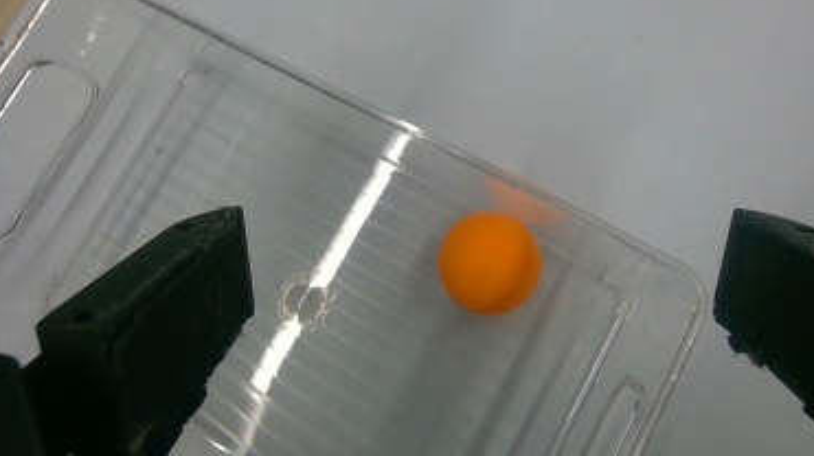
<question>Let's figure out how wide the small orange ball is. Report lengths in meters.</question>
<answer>roughly 0.038 metres</answer>
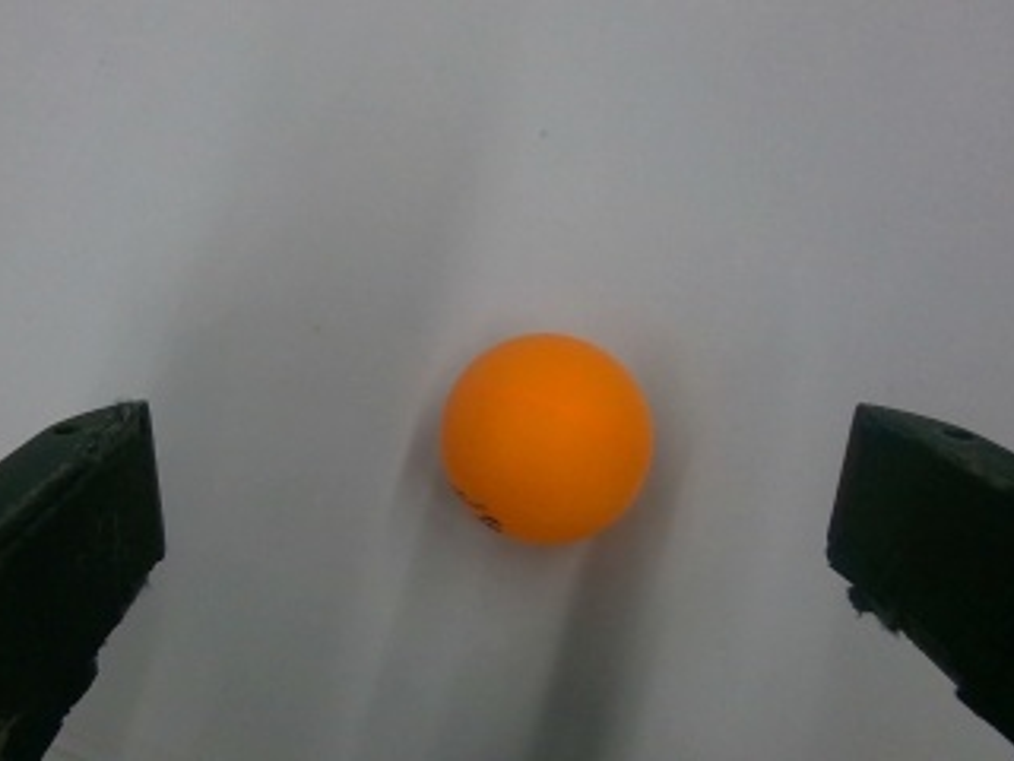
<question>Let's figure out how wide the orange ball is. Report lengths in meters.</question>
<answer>roughly 0.037 metres</answer>
